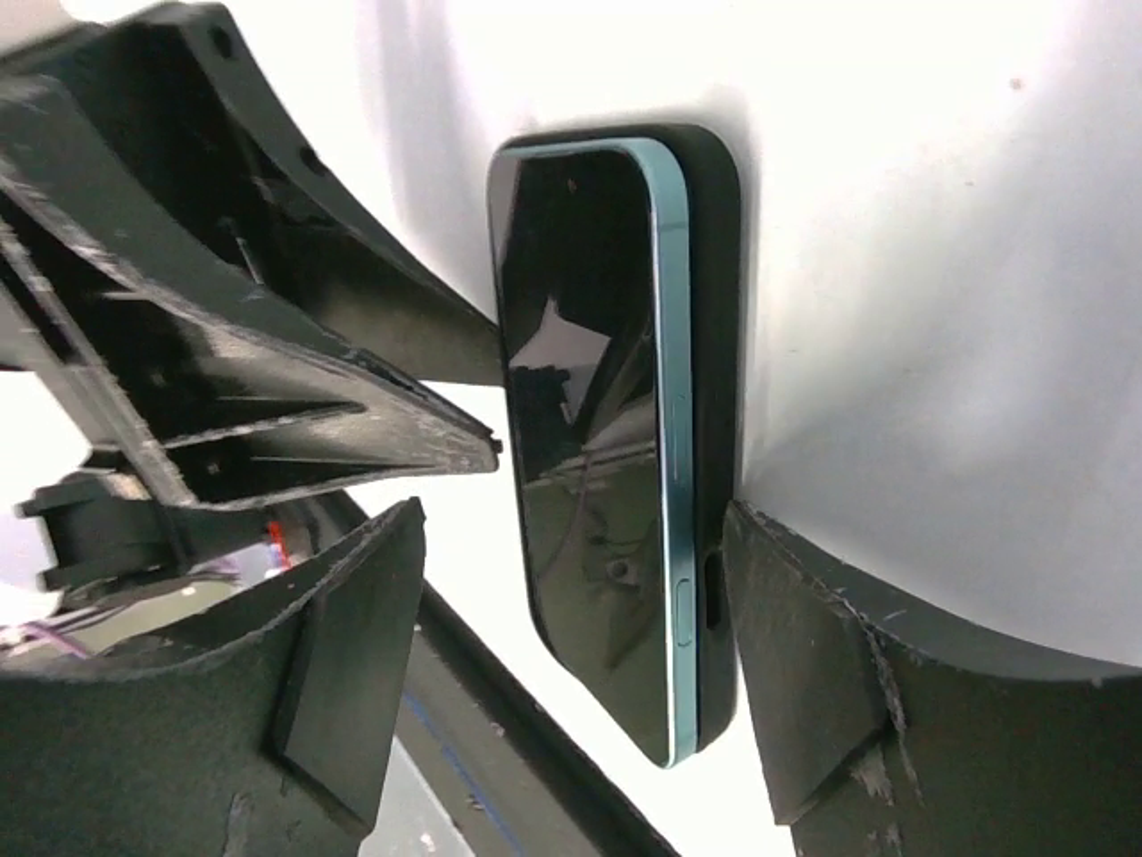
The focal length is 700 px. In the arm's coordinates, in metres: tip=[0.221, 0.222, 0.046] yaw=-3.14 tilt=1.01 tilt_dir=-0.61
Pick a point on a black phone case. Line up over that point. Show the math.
Black phone case: pixel (707, 165)
Where the gripper would land: (618, 495)
Error right in the image ~ 0.012 m
Error up in the image ~ 0.069 m
Image right, in the arm's axes = (cos(yaw), sin(yaw)) = (cos(-3.14), sin(-3.14)) = (-1.000, -0.002)
Image up, in the arm's axes = (-sin(yaw), cos(yaw)) = (0.002, -1.000)
Move = error right * image right + error up * image up = 0.012 * (-1.000, -0.002) + 0.069 * (0.002, -1.000) = (-0.012, -0.069) m
New position = tip + move = (0.221, 0.222) + (-0.012, -0.069) = (0.209, 0.153) m
Length of the move = sqrt((-0.012)**2 + (-0.069)**2) = 0.070 m
Lined up before the move (within 0.02 m)? 0.070 >= 0.02, so no
